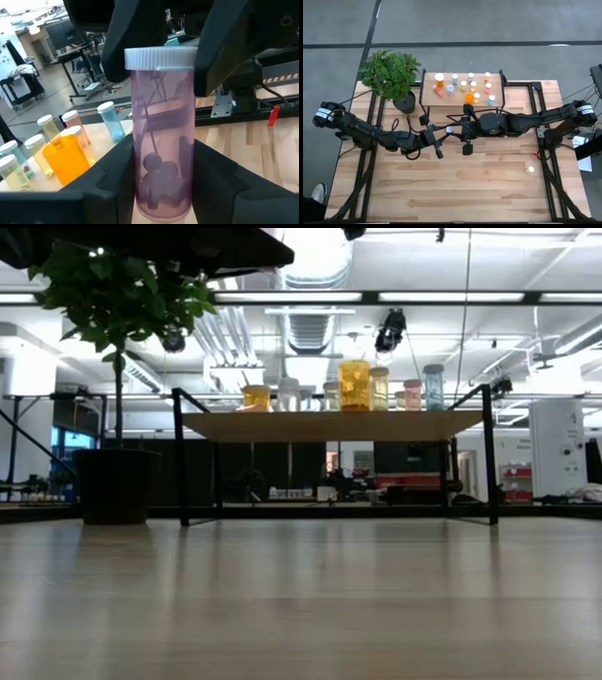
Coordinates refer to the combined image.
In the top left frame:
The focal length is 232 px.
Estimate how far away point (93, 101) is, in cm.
388.6
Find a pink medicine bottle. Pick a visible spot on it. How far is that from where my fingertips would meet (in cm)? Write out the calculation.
Where the fingertips would meet: pixel (160, 144), depth ≈ 11.0 cm
Pink medicine bottle: pixel (162, 131), depth ≈ 7.7 cm
Ahead = object depth - fingertip depth = 7.7 - 11.0 = -3.3 cm
Right of the fingertips ≈ -0.2 cm
Down from the fingertips ≈ -1.0 cm
Straight-line distance = √(ahead² + right² + down²) = √((-3.3)² + (-0.2)² + (-1.0)²) = 3.5 cm
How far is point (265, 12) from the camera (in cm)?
10.1
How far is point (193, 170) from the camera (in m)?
0.085
